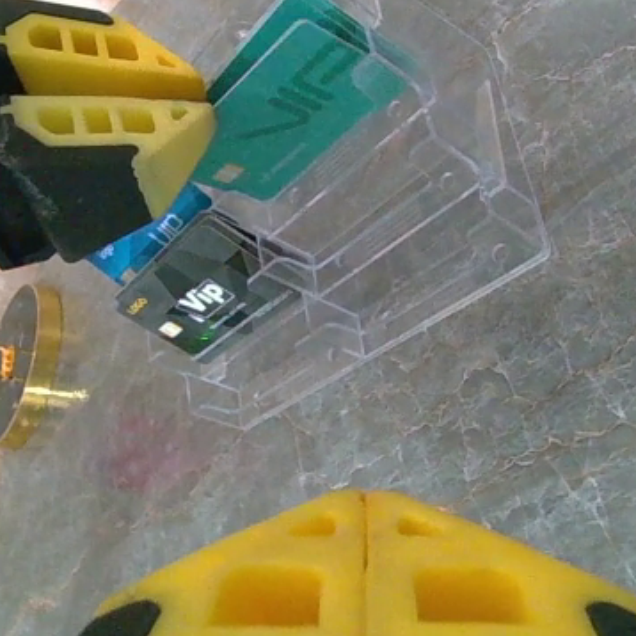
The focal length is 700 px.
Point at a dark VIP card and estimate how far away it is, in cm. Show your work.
Pixel: (192, 295)
Endpoints: (162, 250), (243, 335)
Size in pixels = sqrt((243 - 162)^2 + (335 - 250)^2) = 117 px
Physical size: about 5.6 cm
Distance from the camera = focal length * physical size / size in pixels = 700 * 5.6 / 117 = 33.5 cm
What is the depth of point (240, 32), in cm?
48.7
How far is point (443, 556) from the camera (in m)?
0.07
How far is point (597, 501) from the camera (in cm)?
20.9
